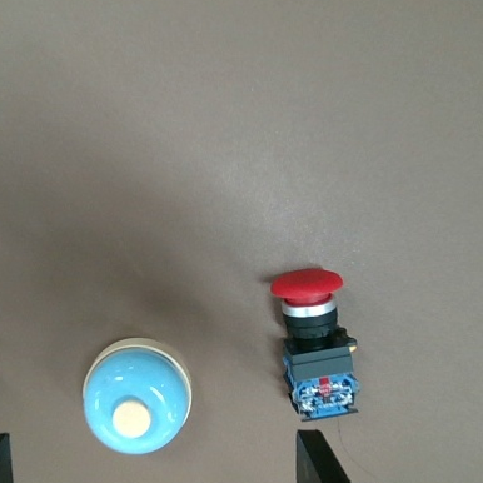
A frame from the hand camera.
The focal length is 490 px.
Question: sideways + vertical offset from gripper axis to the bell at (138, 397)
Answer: left 1.3 cm, down 2.1 cm

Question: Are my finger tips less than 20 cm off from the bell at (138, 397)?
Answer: yes

